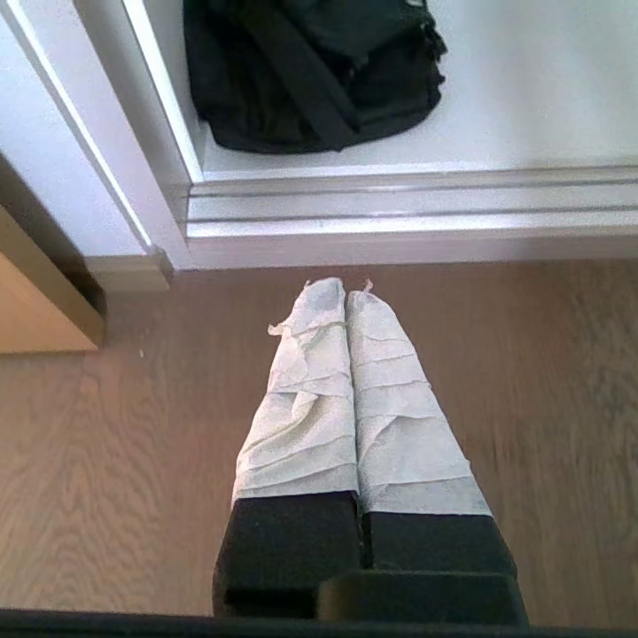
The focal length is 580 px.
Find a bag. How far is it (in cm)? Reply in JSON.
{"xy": [311, 71], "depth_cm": 69.8}
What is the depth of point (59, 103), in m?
0.524
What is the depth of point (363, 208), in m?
0.769
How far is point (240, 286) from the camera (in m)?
0.816
